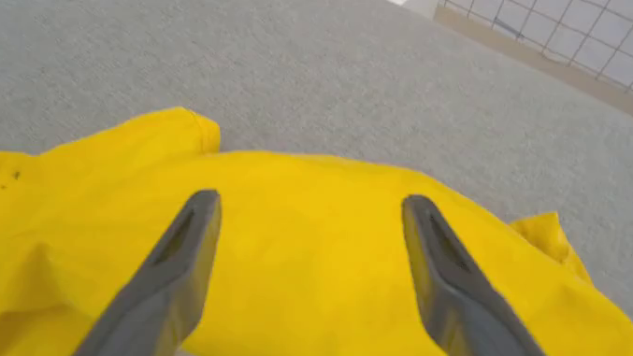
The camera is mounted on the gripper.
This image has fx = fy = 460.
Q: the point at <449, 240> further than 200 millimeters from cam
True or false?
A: false
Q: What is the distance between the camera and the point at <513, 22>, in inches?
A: ~32.1 inches
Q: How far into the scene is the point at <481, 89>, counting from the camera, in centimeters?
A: ~32.1 centimeters
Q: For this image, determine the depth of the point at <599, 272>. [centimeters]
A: ~24.0 centimeters
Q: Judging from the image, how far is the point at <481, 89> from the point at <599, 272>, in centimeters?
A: ~13.9 centimeters
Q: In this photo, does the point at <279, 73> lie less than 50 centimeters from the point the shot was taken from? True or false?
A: true
